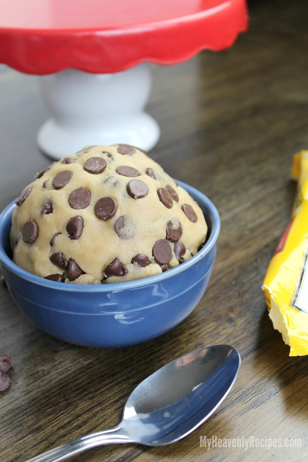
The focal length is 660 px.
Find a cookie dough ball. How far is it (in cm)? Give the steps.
Location: (105, 219)
Edge pixels: (12, 224), (202, 213)
Size in pixels = √((202 - 12)² + (224 - 213)²) = 190 px
Real size ≈ 9.6 cm
Distance = focal length × real size / size in pixels = 660 × 9.6 / 190 = 33.3 cm
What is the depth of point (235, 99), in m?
0.65
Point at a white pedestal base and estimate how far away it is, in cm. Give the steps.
Location: (97, 111)
Edge pixels: (43, 123), (146, 103)
Size in pixels = √((146 - 43)² + (123 - 103)²) = 105 px
Real size ≈ 8.1 cm
Distance = focal length × real size / size in pixels = 660 × 8.1 / 105 = 50.9 cm
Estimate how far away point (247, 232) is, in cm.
44.7
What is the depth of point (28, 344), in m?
0.36
